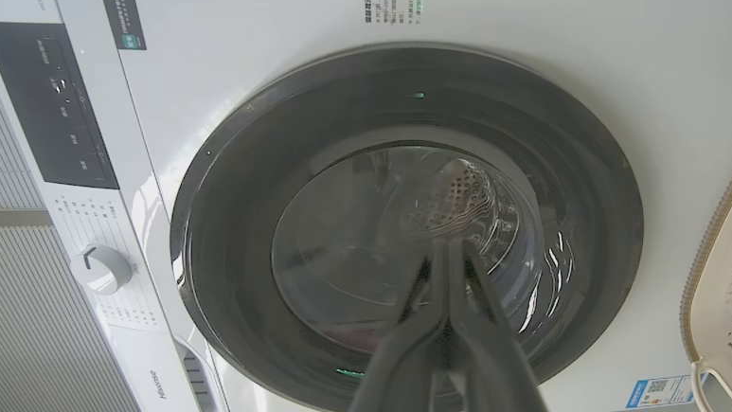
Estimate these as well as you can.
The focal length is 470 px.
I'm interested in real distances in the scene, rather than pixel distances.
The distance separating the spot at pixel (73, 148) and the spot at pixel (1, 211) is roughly 60in.
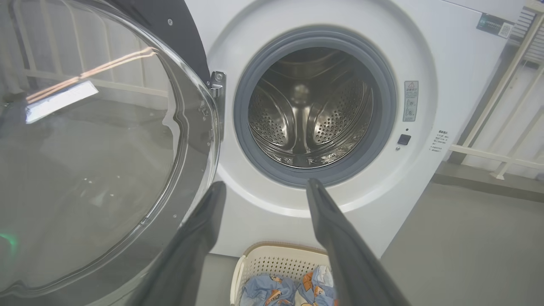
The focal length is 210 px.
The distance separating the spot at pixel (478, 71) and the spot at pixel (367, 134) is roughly 9in.
